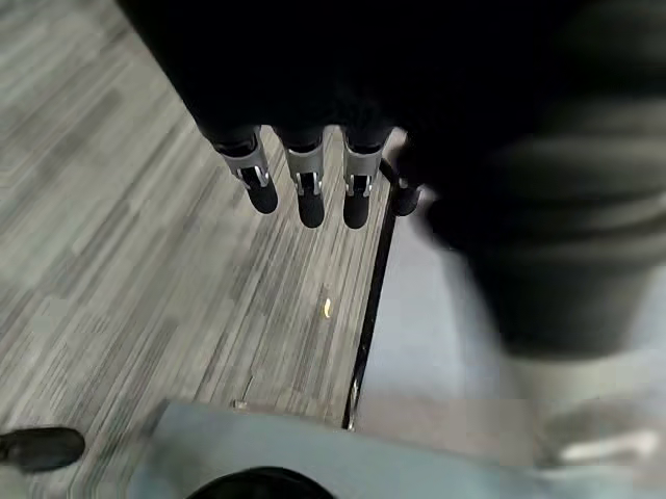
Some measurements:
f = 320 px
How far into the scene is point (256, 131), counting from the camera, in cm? 10.3
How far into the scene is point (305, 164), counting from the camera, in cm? 13.4
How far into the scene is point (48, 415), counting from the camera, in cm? 49.9
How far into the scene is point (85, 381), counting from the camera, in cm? 54.2
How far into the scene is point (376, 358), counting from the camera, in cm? 99.9
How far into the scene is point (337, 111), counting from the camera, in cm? 7.5
